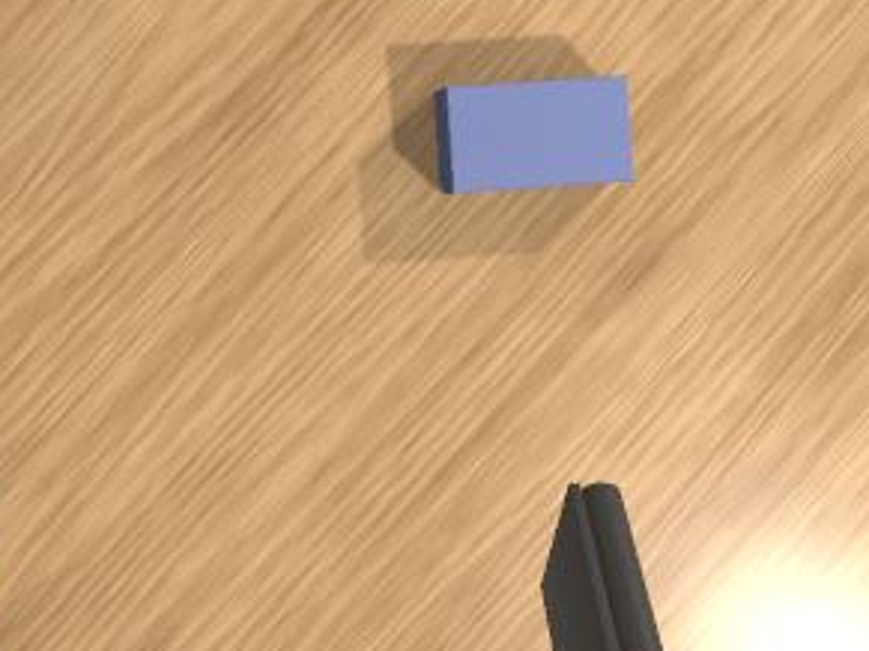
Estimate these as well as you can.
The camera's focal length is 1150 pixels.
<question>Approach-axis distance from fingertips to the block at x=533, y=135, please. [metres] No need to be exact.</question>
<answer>0.17 m</answer>
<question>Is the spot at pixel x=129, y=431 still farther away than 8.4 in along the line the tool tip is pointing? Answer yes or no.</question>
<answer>no</answer>
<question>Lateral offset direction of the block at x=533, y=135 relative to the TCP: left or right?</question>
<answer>right</answer>
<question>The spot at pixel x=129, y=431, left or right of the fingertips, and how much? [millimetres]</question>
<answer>41 mm left</answer>
